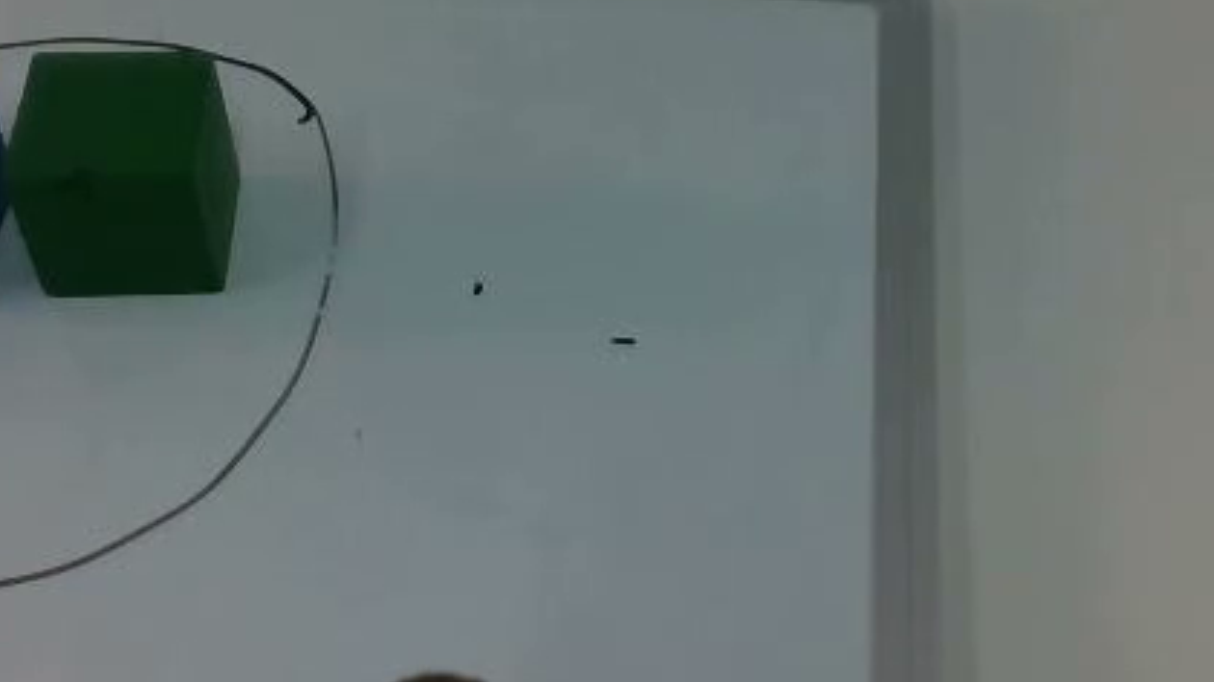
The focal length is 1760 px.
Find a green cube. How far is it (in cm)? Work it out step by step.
Pixel: (122, 171)
Endpoints: (122, 53), (122, 293)
Apparent size = 293 - 53 = 240 px
Real size ~ 6.5 cm
Distance from the camera = focal length * real size / apparent size = 1760 * 6.5 / 240 = 47.7 cm
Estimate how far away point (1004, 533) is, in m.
0.438
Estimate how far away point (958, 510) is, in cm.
44.3
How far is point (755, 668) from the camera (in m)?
0.413
